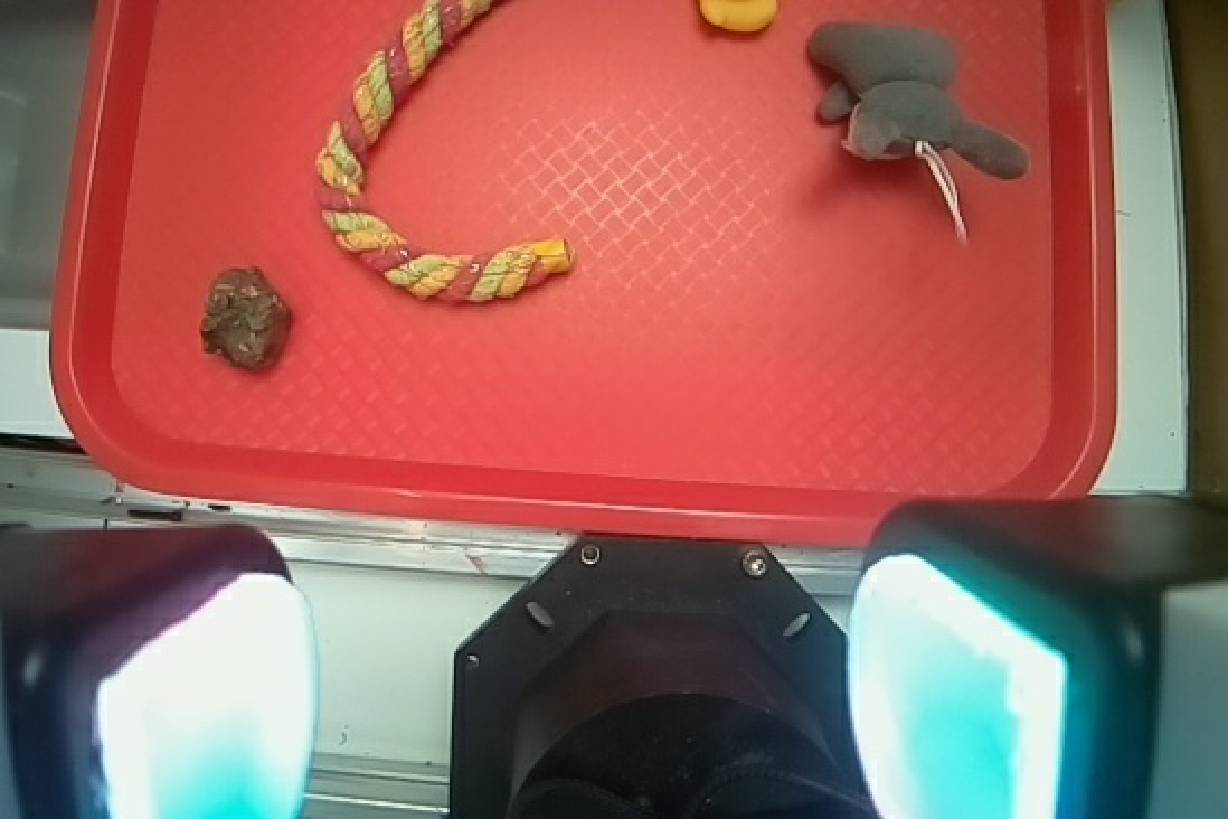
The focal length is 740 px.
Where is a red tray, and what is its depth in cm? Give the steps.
Position in the image: (616, 430)
Endpoints: (81, 122), (1110, 189)
Span in pixels = sqrt((1110 - 81)^2 + (189 - 122)^2) = 1031 px
True span ≈ 42.5 cm
Depth = focal length * true span / span in pixels = 740 * 42.5 / 1031 = 30.5 cm
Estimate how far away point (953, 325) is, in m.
0.292
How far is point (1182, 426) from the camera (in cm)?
29.0
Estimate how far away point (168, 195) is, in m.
0.310
